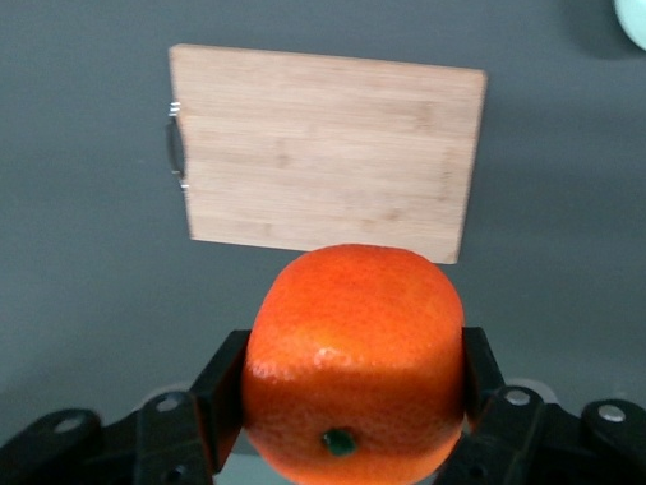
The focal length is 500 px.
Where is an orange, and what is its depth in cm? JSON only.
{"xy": [353, 379], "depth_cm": 12.4}
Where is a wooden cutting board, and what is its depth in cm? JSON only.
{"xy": [313, 152], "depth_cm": 55.8}
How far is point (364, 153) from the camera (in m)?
0.555
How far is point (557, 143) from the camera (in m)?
0.553
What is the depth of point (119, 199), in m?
0.613
